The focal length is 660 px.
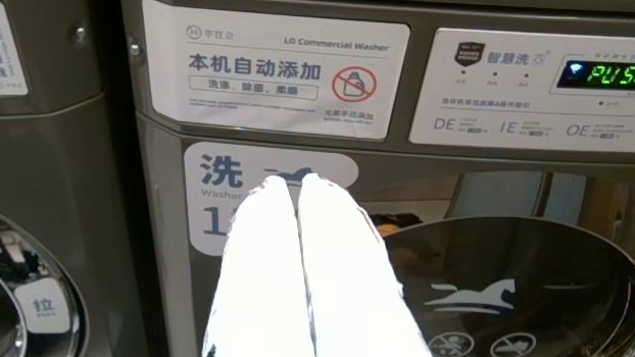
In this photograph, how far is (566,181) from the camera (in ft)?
1.973

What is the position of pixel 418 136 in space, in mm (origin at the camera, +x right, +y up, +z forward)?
(77, 32, 546)

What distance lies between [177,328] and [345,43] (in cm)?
45.5

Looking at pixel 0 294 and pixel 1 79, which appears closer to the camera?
pixel 1 79

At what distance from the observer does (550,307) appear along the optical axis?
2.538 feet

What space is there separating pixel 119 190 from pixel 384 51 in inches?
12.52

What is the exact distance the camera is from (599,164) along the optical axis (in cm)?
57.9

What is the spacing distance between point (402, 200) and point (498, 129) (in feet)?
0.361

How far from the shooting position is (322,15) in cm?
47.2

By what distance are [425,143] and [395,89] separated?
5.9 centimetres

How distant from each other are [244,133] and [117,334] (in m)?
0.408

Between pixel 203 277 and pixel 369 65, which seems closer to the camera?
pixel 369 65

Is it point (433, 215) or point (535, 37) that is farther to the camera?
point (433, 215)

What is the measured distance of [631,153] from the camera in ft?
1.875

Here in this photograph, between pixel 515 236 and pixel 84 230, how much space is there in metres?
0.431

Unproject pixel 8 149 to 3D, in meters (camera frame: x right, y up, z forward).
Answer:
(-0.279, 0.027, 0.580)

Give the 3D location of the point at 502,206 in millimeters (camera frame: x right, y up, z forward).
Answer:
(164, -26, 625)

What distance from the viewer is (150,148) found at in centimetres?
58.6

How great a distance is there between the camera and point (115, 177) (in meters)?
0.653

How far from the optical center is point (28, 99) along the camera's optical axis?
0.546m

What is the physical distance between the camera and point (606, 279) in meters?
0.748
